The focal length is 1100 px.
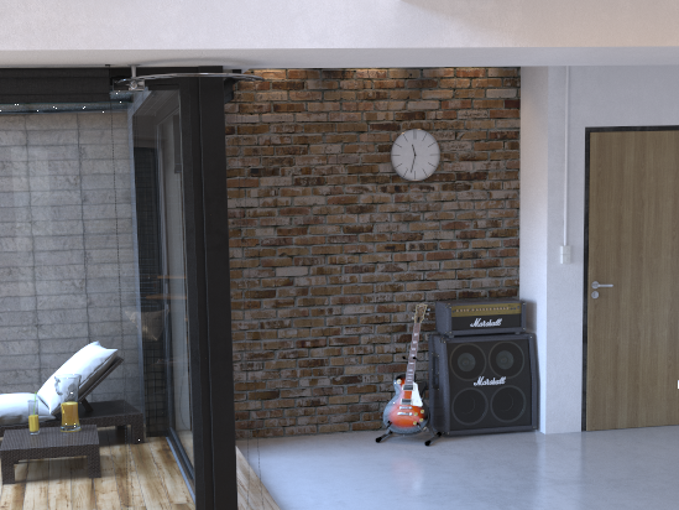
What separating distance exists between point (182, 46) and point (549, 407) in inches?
186

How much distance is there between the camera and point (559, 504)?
603cm

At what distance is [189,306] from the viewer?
4.56 meters

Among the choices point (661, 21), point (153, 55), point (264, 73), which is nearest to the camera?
point (153, 55)

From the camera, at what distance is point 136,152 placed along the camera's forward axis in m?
4.56

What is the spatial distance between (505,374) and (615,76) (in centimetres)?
217

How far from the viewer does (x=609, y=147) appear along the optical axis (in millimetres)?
7790

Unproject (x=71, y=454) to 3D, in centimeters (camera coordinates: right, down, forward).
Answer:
(-116, 86, 464)

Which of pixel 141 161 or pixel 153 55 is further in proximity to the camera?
pixel 141 161

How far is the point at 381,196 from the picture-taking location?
7902 millimetres

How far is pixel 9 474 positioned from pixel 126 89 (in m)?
1.73

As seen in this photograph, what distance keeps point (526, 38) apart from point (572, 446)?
12.7 feet

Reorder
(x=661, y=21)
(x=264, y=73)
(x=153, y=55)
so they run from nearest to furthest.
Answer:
(x=153, y=55)
(x=661, y=21)
(x=264, y=73)

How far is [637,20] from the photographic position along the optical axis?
172 inches

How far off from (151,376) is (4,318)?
0.68m

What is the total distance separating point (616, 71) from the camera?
306 inches

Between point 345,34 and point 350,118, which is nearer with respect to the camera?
point 345,34

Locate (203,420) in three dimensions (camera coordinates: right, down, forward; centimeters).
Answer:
(-57, 70, 457)

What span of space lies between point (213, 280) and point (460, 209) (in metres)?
3.81

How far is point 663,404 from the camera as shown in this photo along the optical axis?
8.00 metres

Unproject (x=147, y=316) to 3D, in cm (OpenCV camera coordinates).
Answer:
(-81, 26, 459)

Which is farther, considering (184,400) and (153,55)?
(184,400)

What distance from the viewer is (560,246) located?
7.75m
